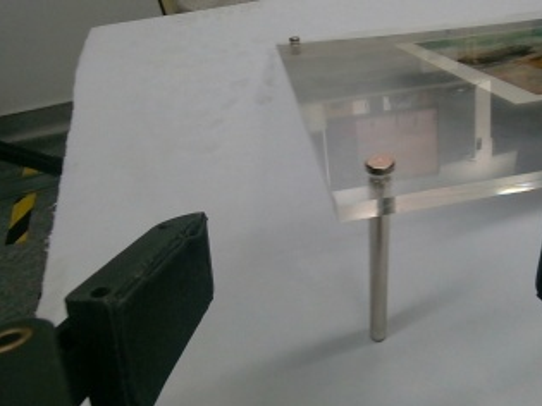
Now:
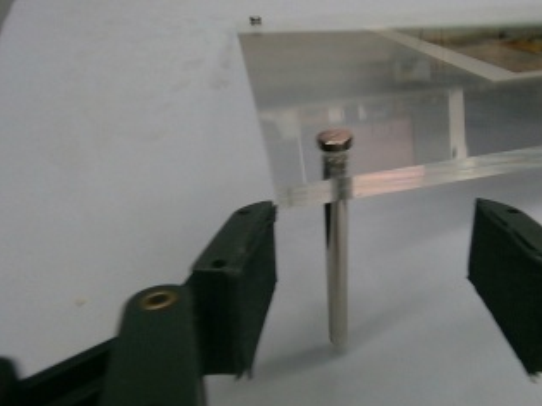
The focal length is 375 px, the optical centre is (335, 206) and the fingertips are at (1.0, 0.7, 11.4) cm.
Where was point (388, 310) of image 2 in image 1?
[424, 301]
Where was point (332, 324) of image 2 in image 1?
[373, 321]
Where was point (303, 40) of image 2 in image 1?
[339, 57]
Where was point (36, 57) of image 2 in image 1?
[108, 85]
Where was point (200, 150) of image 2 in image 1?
[251, 160]
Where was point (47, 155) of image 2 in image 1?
[121, 168]
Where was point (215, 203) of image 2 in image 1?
[265, 207]
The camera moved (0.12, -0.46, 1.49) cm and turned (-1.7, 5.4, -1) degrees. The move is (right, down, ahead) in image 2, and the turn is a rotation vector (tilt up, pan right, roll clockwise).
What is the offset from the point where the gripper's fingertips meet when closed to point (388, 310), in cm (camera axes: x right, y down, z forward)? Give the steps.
Same point in image 1: (424, 301)
Lens distortion: small
With the camera's turn undone = (424, 301) rotated by (1.7, -5.4, 1) degrees = (385, 289)
Parallax in y = 289 − 310 = -21 px
Pixels from centre = 289 − 206 = 83 px
Depth = (focal length × move down − pixels from centre × move ahead) ÷ parallax = (375 × (-0.46) − 83 × 1.49) ÷ (-21) = (-172.5 − 123.67) ÷ (-21) = -296.17 ÷ (-21) = 14.1 cm
Right of the camera = (x − centre x) × depth ÷ focal length = (388 − 335) × 14.1 ÷ 375 = 2.0 cm
Down from the camera = (y − centre y) × depth ÷ focal length = (310 − 206) × 14.1 ÷ 375 = 3.9 cm
Offset = (right, down, depth) − fingertips = (2.0, 3.9, 14.1) − (1.0, 0.7, 11.4) = (1.0, 3.2, 2.7) cm
Is that point where the fingertips would close? no
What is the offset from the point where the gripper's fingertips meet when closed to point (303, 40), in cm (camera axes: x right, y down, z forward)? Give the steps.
Same point in image 1: (339, 57)
Lens distortion: small
With the camera's turn undone = (339, 57) rotated by (1.7, -5.4, 1) degrees = (306, 43)
Parallax in x = 306 − 303 = 3 px, too small to triangulate
Depth by eye ≈ 26.8 cm
Right of the camera = (x − centre x) × depth ÷ focal length = (303 − 335) × 26.8 ÷ 375 = -2.3 cm
Down from the camera = (y − centre y) × depth ÷ focal length = (40 − 206) × 26.8 ÷ 375 = -11.9 cm
Offset = (right, down, depth) − fingertips = (-2.3, -11.9, 26.8) − (1.0, 0.7, 11.4) = (-3.3, -12.6, 15.4) cm
Is that point where the fingertips would close? no
